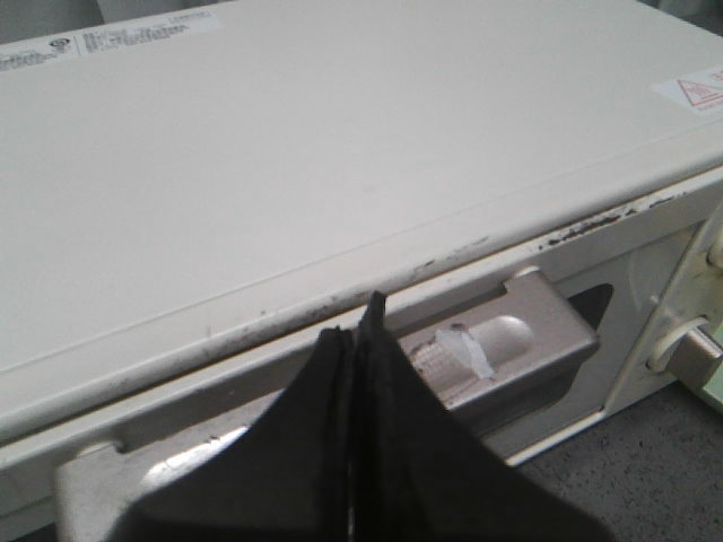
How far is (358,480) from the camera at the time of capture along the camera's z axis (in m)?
0.10

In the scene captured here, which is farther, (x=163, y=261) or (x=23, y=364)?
(x=163, y=261)

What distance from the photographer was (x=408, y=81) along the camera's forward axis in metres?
0.22

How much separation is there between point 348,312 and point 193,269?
0.04 meters

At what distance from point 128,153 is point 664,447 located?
0.31 meters

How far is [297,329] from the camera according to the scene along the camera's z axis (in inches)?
5.26

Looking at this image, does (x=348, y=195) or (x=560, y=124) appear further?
(x=560, y=124)

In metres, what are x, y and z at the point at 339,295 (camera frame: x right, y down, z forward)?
(-0.006, 0.012, 0.133)

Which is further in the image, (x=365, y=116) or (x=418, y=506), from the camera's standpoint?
(x=365, y=116)

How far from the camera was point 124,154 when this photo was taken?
18.6 cm

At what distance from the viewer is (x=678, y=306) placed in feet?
0.83

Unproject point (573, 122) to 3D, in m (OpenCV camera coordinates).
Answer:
(0.074, -0.043, 0.195)

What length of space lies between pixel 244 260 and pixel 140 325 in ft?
0.10

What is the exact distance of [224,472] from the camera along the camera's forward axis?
6.5 centimetres

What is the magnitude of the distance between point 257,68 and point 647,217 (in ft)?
0.52

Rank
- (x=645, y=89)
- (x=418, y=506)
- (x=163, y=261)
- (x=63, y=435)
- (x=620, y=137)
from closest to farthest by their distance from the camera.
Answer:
1. (x=418, y=506)
2. (x=63, y=435)
3. (x=163, y=261)
4. (x=620, y=137)
5. (x=645, y=89)

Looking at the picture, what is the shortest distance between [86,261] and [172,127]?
69mm

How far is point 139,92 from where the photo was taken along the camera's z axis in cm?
21.6

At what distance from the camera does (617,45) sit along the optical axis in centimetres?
24.0

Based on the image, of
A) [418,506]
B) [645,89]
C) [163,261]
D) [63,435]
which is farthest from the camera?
[645,89]

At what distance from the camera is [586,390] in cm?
28.2

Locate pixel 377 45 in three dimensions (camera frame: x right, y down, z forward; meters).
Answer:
(0.007, -0.087, 0.241)

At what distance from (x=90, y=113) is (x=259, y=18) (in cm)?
9.7
